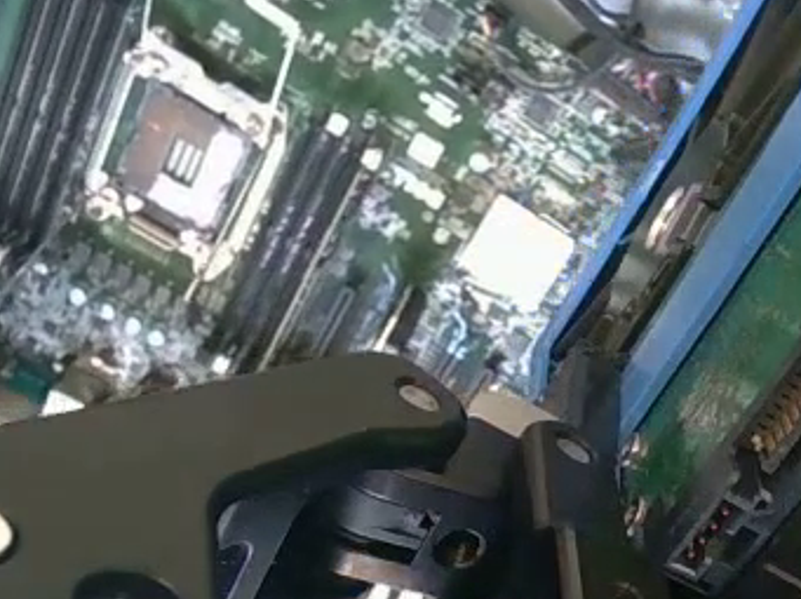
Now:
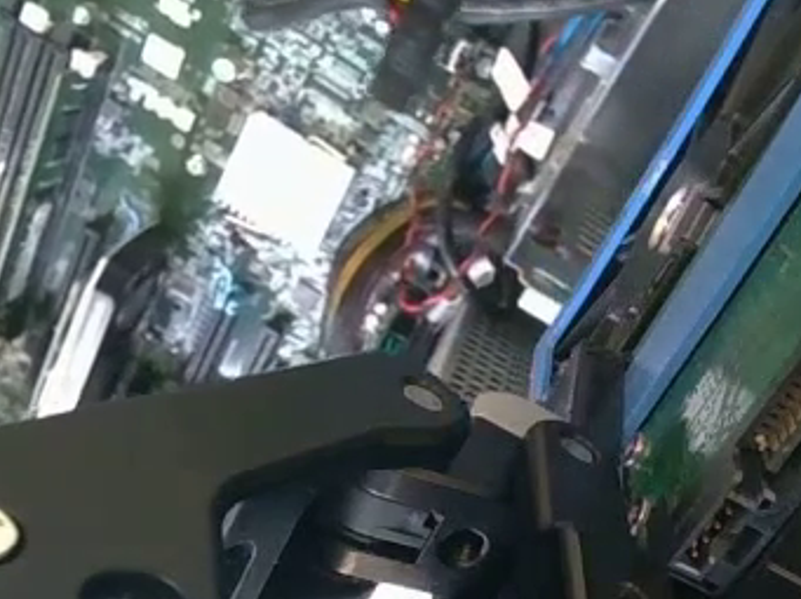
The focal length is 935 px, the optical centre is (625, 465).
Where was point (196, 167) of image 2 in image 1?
[440, 238]
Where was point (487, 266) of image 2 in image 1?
hidden
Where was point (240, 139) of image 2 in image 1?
[486, 217]
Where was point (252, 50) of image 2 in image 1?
[499, 145]
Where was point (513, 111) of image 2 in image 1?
hidden
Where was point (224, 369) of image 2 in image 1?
hidden
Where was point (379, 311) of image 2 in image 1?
hidden
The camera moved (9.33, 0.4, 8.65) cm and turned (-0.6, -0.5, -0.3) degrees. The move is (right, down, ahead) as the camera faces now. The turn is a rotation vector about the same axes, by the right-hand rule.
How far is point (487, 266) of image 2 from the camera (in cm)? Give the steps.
Same point in image 1: hidden, so can't triangulate
Depth ≈ 36.3 cm
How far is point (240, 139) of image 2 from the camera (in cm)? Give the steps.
Same point in image 1: (486, 217)
Lens distortion: small
With the camera's turn undone = (486, 217) rotated by (0.6, 0.5, 0.3) degrees = (495, 206)
Shift in x = 495 - 240 = 255 px
Pixels from centre = 495 - 625 = -130 px
Depth = (focal length · move right - pixels from centre · move ahead) / shift = (935 · 9.33 - (-130) · 8.65) / 255 = (8723.55 - (-1124.5)) / 255 = 9848.05 / 255 = 38.6 cm
